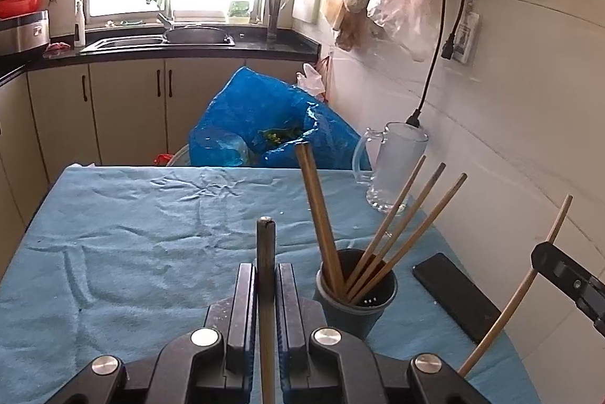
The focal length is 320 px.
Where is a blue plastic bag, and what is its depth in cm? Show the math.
Position in the image: (264, 127)
Endpoints: (201, 116), (343, 119)
Span in pixels = sqrt((343 - 201)**2 + (119 - 116)**2) = 142 px
Physical span ~ 37.9 cm
Distance = focal length * physical span / span in pixels = 320 * 37.9 / 142 = 85.4 cm
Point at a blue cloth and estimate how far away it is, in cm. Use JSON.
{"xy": [143, 259], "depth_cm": 41.3}
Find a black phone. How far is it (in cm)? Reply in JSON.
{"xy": [459, 296], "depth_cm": 39.5}
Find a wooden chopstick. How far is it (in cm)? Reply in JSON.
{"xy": [267, 243], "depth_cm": 11.5}
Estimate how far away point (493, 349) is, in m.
0.321
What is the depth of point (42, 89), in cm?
125.4
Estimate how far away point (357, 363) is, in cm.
6.8
